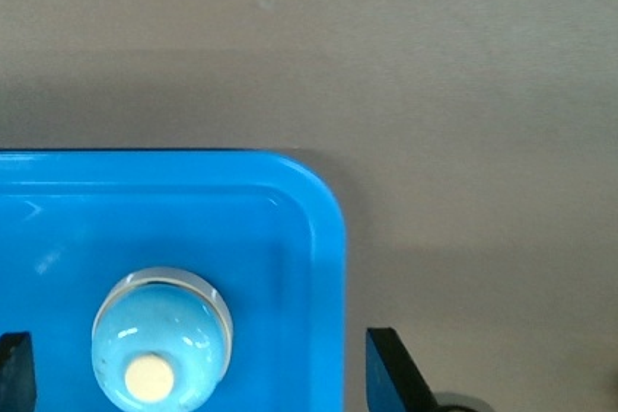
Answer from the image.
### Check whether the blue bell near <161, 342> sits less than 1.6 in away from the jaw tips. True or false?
false

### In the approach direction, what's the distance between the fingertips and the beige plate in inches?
not visible

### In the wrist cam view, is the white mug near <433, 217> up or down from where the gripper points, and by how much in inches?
not in the image

